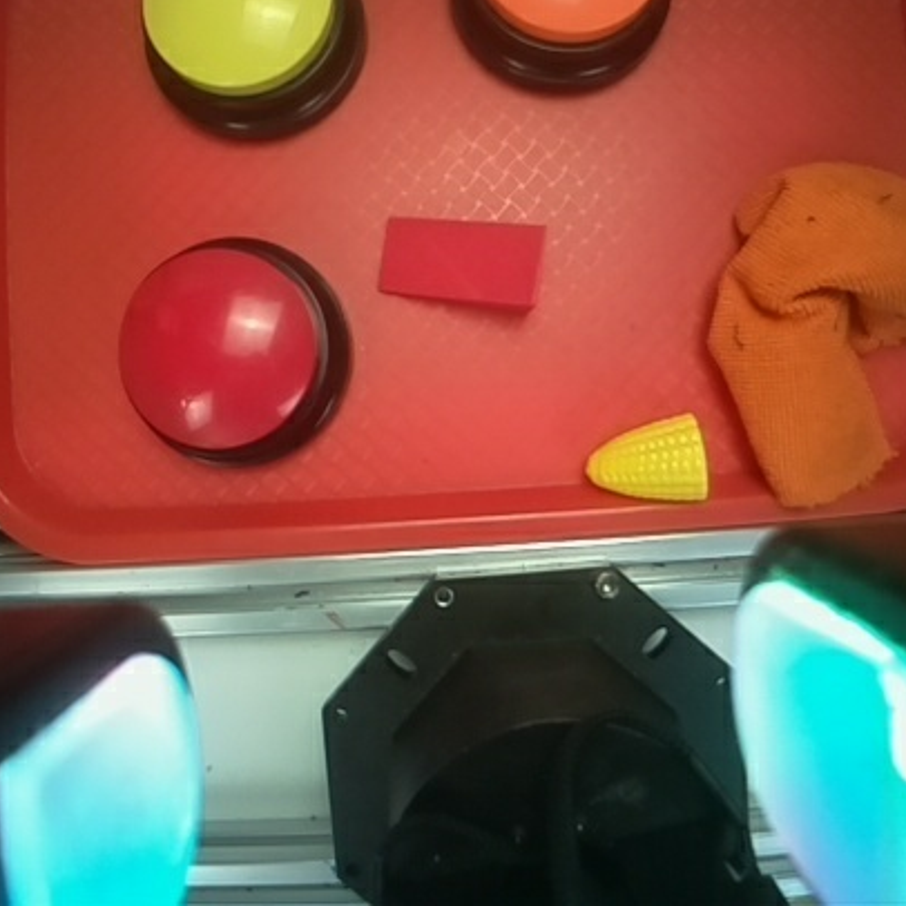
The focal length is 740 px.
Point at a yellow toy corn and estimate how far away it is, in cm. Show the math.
Position in the image: (654, 463)
Endpoints: (590, 457), (706, 457)
Size in pixels = 706 - 590 = 116 px
True size ~ 4.3 cm
Depth = focal length * true size / size in pixels = 740 * 4.3 / 116 = 27.4 cm
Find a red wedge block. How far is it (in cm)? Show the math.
Position in the image: (463, 259)
Endpoints: (382, 251), (539, 271)
Size in pixels = sqrt((539 - 382)**2 + (271 - 251)**2) = 158 px
True size ~ 6.2 cm
Depth = focal length * true size / size in pixels = 740 * 6.2 / 158 = 29.0 cm
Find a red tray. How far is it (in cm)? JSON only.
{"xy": [467, 485], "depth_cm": 28.8}
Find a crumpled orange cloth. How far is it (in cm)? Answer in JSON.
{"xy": [820, 315], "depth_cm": 26.9}
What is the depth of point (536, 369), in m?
0.288
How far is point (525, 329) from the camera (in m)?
0.288
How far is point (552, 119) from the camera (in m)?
0.291
